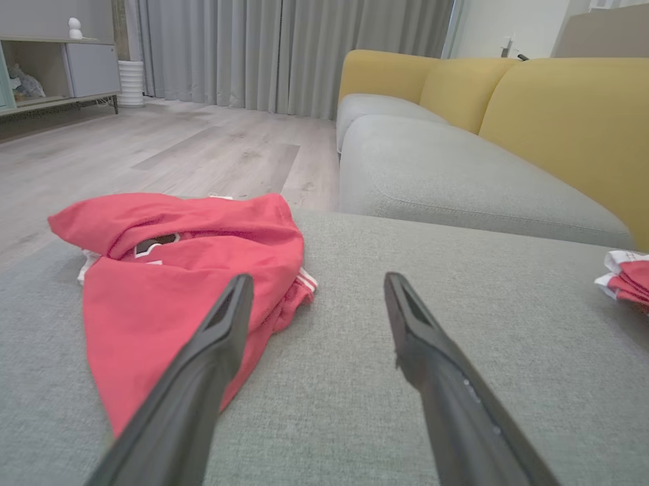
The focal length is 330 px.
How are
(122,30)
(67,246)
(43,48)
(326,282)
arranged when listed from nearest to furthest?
(326,282), (67,246), (43,48), (122,30)

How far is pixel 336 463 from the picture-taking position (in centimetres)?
15.1

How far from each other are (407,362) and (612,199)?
97.4 cm

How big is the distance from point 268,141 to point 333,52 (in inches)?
61.92

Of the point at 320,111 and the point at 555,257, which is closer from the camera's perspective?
the point at 555,257

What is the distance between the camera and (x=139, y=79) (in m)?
2.757

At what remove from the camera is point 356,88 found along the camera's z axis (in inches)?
110.23

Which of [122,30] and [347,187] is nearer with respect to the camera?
[347,187]

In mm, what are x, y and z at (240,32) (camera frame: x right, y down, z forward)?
(-816, -2046, 3225)

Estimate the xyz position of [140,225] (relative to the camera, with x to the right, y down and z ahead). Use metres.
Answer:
(-0.137, -0.013, 0.241)

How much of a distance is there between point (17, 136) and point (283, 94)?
7.694 feet

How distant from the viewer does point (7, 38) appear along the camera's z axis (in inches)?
63.05

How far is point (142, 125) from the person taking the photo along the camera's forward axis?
229.8cm

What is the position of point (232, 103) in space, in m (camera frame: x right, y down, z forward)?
(-0.975, -1.478, 3.514)

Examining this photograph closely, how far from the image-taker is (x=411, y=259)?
1.054ft

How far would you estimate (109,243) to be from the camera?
0.772 ft

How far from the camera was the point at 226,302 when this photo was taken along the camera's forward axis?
3.66 inches

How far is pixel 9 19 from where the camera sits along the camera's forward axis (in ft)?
6.188

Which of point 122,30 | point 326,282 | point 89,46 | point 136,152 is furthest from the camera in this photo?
point 122,30

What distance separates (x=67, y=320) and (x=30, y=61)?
8.738 ft

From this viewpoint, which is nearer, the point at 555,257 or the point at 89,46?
the point at 555,257

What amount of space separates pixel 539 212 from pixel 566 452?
0.572 meters

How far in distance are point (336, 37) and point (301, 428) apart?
12.191 feet
